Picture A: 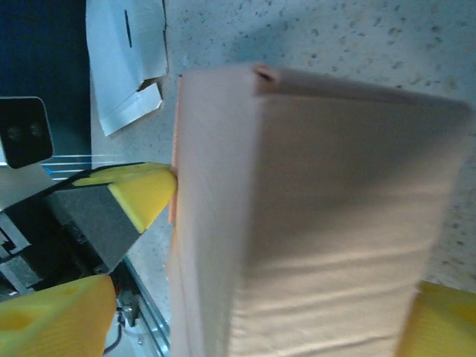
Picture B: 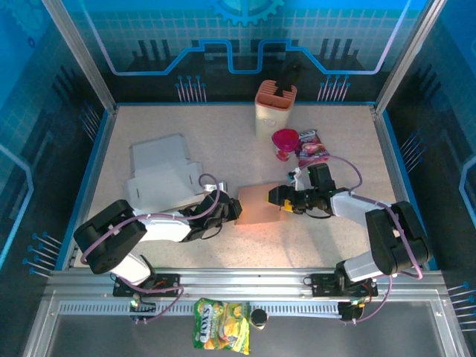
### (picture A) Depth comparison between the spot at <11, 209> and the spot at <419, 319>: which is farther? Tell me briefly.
The spot at <11, 209>, I'd say.

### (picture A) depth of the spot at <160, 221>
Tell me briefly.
Somewhere near 12.8 in.

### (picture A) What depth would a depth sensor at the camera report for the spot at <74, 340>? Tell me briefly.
About 2.8 in from the camera.

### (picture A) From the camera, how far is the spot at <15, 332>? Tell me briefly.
Roughly 2.4 in from the viewpoint.

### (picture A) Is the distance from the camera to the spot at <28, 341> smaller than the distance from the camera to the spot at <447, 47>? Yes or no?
Yes

